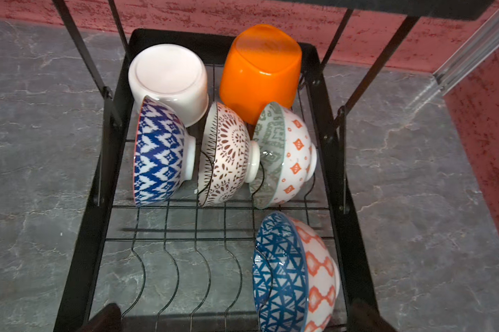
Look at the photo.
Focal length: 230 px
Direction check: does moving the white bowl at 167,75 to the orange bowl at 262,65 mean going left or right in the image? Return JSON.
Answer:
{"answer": "right"}
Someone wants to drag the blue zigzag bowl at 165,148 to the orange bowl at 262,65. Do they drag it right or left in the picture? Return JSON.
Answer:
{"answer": "right"}
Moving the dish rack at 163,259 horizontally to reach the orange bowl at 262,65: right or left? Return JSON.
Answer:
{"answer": "right"}
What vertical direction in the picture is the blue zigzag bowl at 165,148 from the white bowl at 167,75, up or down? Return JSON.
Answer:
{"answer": "down"}
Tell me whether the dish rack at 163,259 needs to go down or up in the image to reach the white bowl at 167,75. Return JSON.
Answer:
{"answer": "up"}
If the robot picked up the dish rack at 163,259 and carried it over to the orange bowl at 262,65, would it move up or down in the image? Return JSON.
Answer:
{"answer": "up"}
